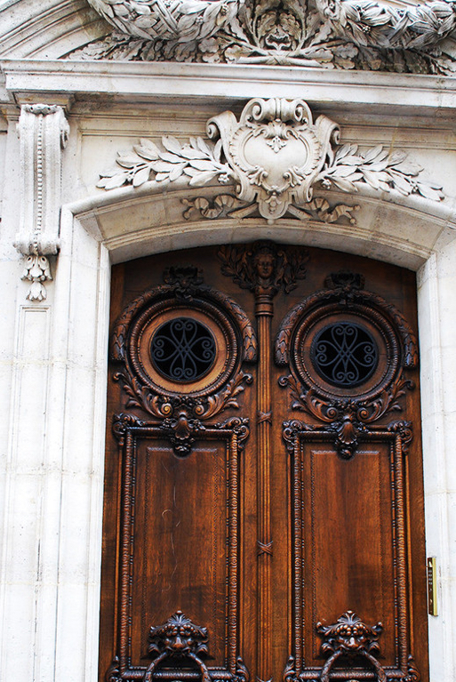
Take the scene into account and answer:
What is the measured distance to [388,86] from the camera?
433cm

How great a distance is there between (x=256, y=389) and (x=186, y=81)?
1915 mm

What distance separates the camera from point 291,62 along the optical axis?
171 inches

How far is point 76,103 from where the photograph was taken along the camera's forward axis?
4.30 metres

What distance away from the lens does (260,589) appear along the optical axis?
411 cm

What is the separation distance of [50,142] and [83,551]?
7.67 feet

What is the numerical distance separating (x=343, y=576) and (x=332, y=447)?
0.80 metres

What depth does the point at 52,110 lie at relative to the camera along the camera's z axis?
416cm

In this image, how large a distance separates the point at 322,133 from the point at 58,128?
157cm

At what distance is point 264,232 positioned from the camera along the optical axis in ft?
14.9

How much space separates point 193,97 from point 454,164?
1.68m

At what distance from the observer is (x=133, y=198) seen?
422 cm

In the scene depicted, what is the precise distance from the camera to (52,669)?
11.6 feet

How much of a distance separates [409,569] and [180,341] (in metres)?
2.03

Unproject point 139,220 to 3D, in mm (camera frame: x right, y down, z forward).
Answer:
(-545, -736, 4317)

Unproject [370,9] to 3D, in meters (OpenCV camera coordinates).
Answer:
(0.83, -1.93, 4.21)

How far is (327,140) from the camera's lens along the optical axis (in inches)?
170

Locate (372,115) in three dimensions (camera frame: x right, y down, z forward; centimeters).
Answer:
(89, -139, 439)
